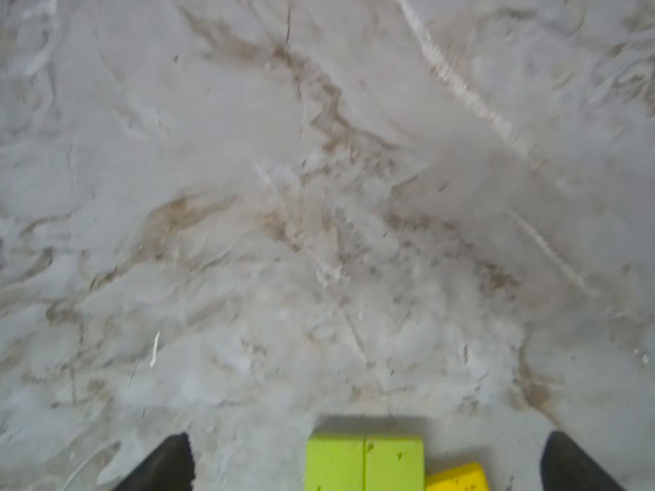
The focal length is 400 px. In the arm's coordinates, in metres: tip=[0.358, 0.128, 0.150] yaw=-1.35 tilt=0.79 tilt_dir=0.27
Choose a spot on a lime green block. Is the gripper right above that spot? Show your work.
Lime green block: pixel (394, 455)
Where the gripper would land: (382, 408)
Offset right in the picture ≈ 0.007 m
Offset up in the picture ≈ -0.020 m
Picture right, in the arm's axes = (cos(yaw), sin(yaw)) = (cos(-1.35), sin(-1.35)) = (0.219, -0.976)
Picture up, in the arm's axes = (-sin(yaw), cos(yaw)) = (0.976, 0.219)
Move = offset right · picture right + offset up · picture up = 0.007 · (0.219, -0.976) + (-0.020) · (0.976, 0.219) = (-0.018, -0.011) m
Goal = tip + move = (0.358, 0.128) + (-0.018, -0.011) = (0.340, 0.117) m
Length of the move = √((-0.018)² + (-0.011)²) = 0.021 m
Lined up (within 0.02 m)? 0.021 ≥ 0.02, so no
